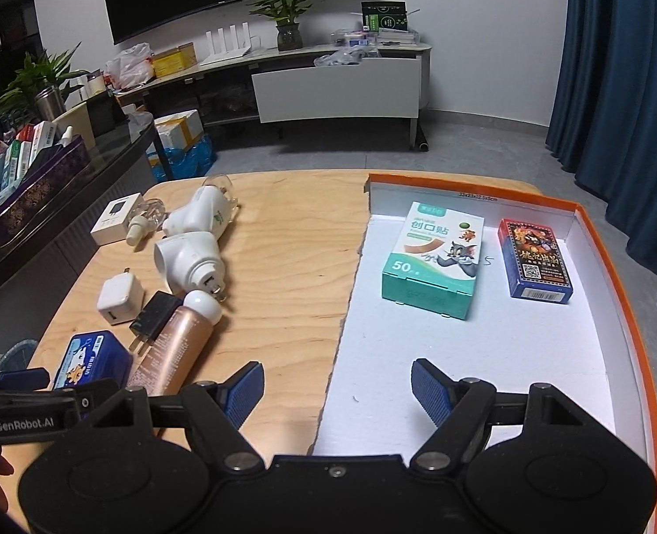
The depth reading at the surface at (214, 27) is 1242 mm.
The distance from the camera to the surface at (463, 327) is 234 mm.
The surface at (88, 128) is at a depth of 526 mm.
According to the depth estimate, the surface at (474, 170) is 1177 mm from the camera.
